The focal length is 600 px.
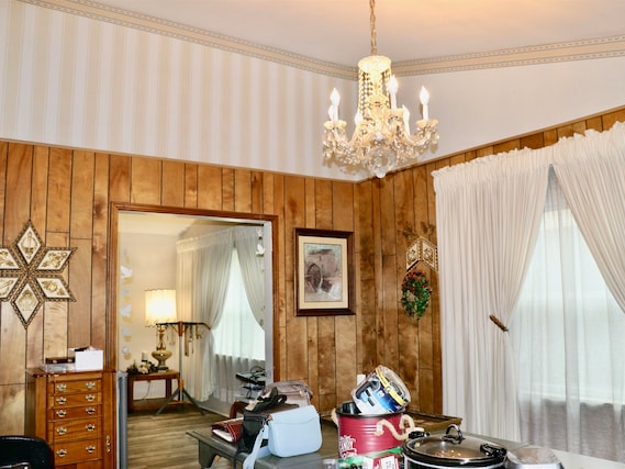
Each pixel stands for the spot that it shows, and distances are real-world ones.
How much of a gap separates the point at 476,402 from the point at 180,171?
10.1 ft

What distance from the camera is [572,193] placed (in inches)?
164

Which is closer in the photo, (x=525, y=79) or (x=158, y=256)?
(x=525, y=79)

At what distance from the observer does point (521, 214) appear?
4518 mm

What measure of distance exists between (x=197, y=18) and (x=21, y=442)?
335 centimetres

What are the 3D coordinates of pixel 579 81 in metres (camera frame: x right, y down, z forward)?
(1.90, -1.09, 4.22)

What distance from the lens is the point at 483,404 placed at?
4695 millimetres

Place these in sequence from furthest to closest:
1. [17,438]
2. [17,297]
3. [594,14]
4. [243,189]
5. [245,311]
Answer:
[245,311], [243,189], [17,297], [594,14], [17,438]

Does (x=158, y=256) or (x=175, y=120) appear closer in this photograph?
(x=175, y=120)

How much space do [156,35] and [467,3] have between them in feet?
8.46

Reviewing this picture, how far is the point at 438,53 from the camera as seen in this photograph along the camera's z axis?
4909 millimetres

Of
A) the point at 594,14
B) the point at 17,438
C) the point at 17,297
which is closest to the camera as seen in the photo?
the point at 17,438

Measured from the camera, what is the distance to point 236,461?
2.26 metres

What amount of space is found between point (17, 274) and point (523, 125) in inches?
155

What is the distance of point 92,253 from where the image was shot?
4.66m

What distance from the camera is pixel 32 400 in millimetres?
4088

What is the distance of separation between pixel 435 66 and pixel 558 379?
2.74m

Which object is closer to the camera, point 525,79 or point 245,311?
point 525,79

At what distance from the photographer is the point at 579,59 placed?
421 centimetres

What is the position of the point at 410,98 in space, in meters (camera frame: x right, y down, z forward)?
(0.93, -1.29, 5.65)

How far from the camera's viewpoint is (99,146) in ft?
15.5

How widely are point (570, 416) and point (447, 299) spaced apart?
1354 mm

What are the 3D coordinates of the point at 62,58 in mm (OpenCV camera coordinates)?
(-1895, -1331, 4580)
